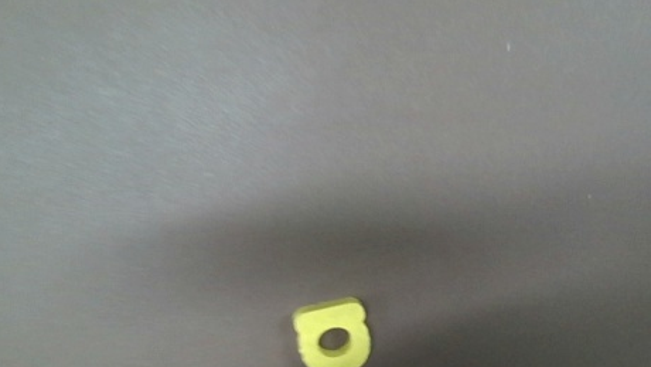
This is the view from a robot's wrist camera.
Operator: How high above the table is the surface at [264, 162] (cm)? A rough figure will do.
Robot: about 0cm
